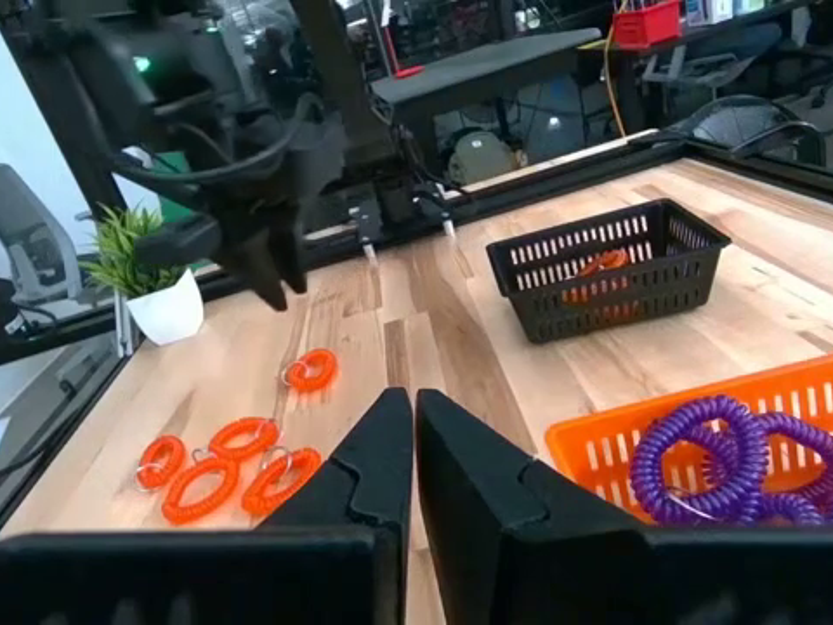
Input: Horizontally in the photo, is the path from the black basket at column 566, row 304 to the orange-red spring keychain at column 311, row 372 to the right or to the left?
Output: left
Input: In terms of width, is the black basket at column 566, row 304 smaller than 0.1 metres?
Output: no
